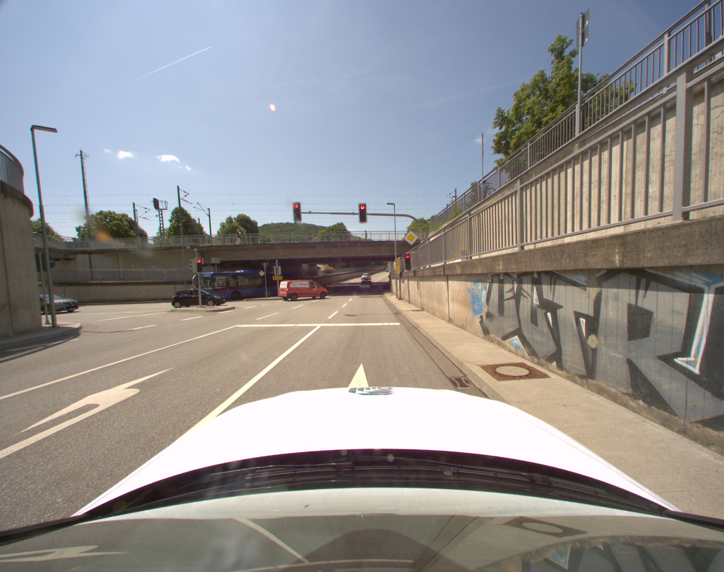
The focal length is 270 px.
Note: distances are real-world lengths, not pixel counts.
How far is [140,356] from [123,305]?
2937 centimetres

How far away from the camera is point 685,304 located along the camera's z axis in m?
2.27

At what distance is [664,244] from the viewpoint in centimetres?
231

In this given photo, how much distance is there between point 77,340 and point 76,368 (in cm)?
430

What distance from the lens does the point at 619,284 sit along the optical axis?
9.37ft

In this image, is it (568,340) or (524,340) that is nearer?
(568,340)

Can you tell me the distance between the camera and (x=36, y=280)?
1056 centimetres

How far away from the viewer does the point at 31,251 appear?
10260mm

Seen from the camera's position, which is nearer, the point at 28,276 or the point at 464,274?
the point at 464,274

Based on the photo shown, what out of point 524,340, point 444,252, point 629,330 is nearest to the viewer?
point 629,330

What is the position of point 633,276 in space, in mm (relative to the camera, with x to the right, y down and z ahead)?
(2670, -78, 2710)

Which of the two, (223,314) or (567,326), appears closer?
(567,326)

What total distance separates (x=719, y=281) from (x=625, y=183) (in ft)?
4.17

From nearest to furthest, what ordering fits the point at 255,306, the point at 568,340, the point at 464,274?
the point at 568,340, the point at 464,274, the point at 255,306

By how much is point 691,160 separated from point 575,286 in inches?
63.5

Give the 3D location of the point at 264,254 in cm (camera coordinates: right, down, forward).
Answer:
(-1316, -382, 3461)

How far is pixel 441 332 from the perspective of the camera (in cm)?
742

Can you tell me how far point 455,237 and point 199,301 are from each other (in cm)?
1763

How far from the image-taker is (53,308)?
11397 millimetres

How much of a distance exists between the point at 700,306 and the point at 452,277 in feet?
21.3

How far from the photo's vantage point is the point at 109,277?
102 feet

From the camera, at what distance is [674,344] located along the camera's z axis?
2357 millimetres

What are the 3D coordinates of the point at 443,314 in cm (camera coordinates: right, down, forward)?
(278, 106, 983)
